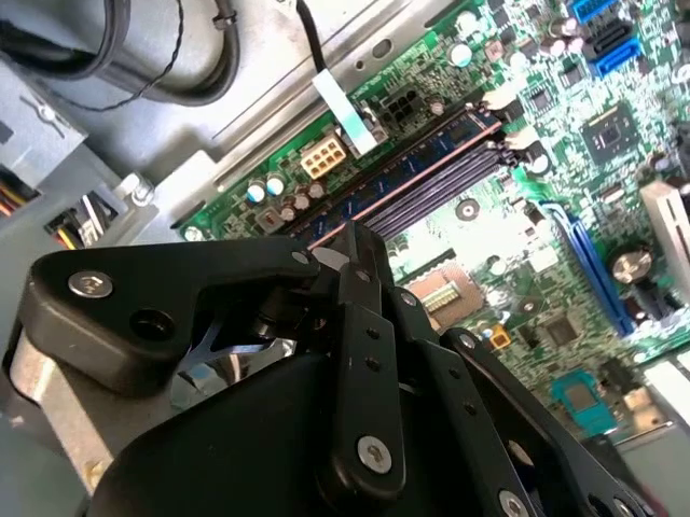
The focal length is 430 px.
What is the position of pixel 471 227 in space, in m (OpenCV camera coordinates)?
(0.065, -0.015, 0.218)

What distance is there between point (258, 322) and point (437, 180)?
4.87 inches

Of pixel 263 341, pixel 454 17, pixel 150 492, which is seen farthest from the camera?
pixel 454 17

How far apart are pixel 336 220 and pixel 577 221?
4.71 inches

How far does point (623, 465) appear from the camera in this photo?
0.209m

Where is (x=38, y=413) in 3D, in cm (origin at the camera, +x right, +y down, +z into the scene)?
(-5.2, 2.6, 7.1)

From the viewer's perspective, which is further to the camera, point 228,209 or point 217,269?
point 228,209

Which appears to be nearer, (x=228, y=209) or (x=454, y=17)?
(x=454, y=17)

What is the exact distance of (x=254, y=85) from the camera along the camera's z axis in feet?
0.638

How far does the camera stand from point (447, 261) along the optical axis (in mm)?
226

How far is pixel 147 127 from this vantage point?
0.202 meters

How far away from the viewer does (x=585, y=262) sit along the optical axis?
0.218 meters

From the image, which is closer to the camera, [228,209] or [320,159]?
[320,159]

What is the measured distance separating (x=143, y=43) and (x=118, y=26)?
0.032 m

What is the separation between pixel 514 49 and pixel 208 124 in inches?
5.52

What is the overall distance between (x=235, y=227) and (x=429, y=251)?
100mm

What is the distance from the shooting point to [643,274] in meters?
0.229

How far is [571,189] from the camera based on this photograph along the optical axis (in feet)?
0.684

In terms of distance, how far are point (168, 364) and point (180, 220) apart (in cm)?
16.6

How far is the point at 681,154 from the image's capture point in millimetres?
197

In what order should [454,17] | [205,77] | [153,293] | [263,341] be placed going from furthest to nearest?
[205,77] → [454,17] → [263,341] → [153,293]

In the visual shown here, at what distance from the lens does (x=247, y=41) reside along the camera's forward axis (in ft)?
0.606

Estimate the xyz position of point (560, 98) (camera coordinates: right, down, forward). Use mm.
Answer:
(95, -70, 187)
